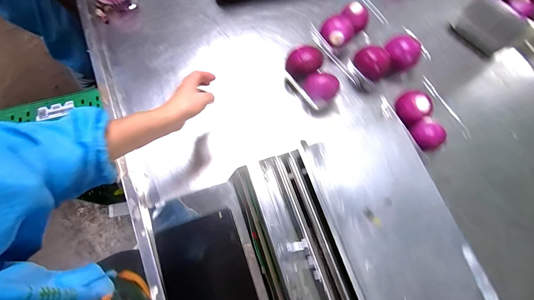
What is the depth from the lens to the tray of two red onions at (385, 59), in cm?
61.8
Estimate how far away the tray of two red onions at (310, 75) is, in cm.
58.9
